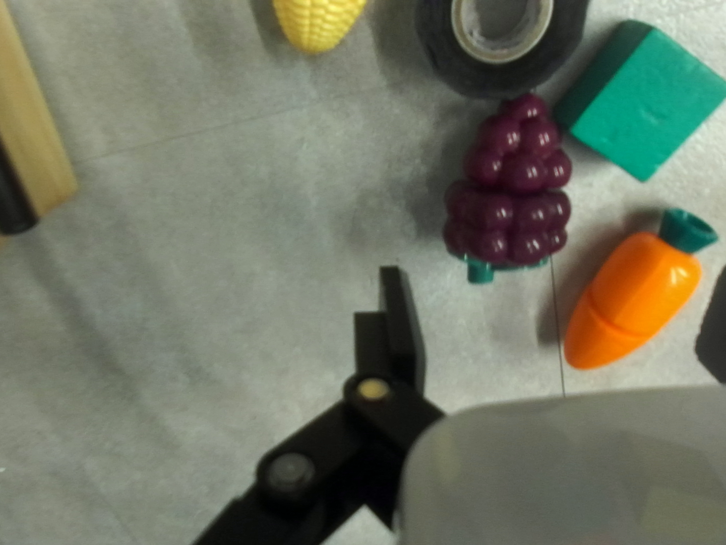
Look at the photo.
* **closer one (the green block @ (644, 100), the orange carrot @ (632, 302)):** the green block
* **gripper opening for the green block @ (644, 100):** 43 millimetres
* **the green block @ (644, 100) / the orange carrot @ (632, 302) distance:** 79 millimetres
